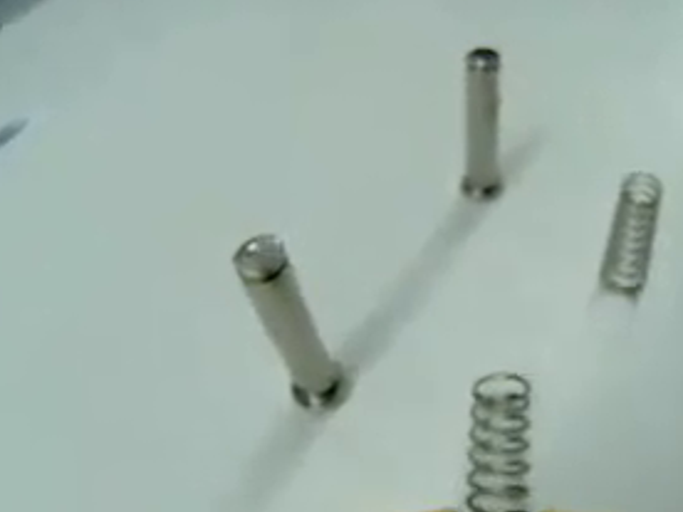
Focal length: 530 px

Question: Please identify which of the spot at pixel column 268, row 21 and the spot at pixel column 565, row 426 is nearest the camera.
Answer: The spot at pixel column 565, row 426

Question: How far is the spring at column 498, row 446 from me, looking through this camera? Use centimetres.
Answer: 12.7 cm

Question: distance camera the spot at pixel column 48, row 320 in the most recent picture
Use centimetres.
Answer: 19.5 cm

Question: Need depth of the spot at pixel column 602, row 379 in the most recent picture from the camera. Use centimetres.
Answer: 13.3 cm

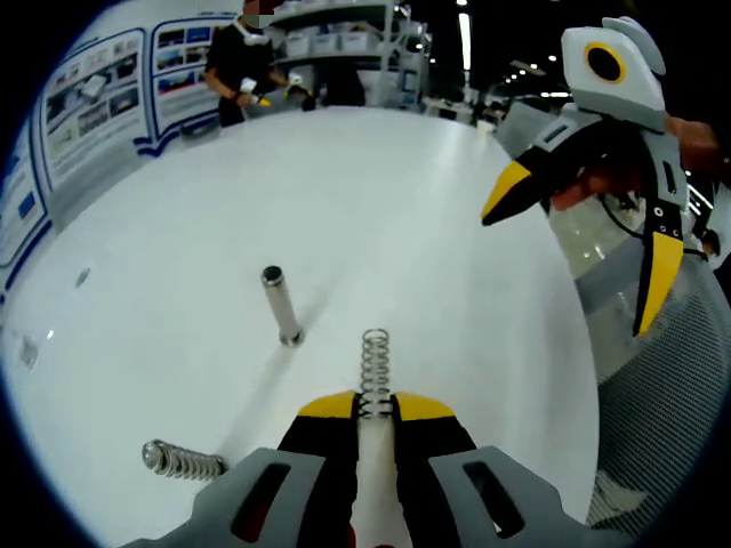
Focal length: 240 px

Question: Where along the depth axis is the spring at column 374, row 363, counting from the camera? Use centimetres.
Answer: 13.8 cm

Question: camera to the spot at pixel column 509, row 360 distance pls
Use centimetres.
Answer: 14.5 cm

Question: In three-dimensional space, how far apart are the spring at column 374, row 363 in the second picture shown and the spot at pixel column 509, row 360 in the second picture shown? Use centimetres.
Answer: 9.7 cm

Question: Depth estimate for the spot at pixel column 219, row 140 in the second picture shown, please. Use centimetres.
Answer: 58.7 cm

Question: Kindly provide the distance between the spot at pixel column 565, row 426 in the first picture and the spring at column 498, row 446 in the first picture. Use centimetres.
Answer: 1.9 cm

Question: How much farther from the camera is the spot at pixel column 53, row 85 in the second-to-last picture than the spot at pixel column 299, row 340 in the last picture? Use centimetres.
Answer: 24.1 cm

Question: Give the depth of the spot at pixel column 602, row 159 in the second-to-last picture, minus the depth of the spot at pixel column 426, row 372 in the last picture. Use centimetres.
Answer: 6.0 cm

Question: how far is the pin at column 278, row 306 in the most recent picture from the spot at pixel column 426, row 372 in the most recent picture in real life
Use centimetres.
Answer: 9.5 cm

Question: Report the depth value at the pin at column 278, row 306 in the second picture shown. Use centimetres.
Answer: 11.9 cm

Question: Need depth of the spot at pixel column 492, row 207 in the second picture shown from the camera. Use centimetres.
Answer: 13.2 cm

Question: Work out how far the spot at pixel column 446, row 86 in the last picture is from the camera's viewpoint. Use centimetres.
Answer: 389.8 cm

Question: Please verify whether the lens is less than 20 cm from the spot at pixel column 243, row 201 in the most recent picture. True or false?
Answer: False

